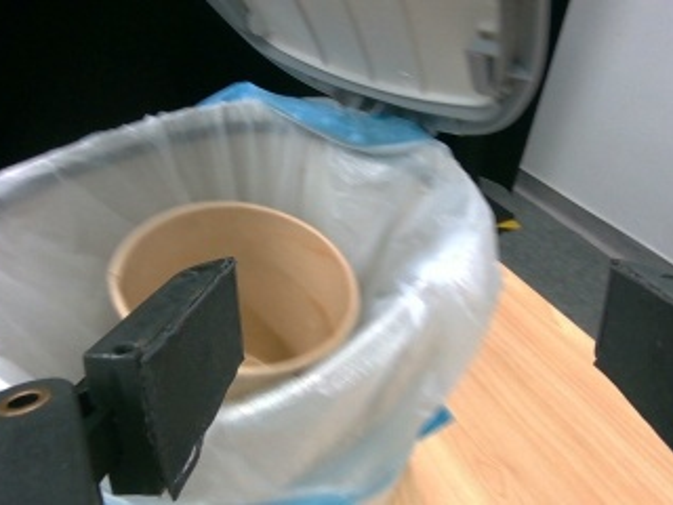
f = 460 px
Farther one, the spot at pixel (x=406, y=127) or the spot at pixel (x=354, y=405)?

spot at pixel (x=406, y=127)

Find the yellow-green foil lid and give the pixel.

Not found.

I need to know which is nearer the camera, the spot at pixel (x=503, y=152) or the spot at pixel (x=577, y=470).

spot at pixel (x=577, y=470)

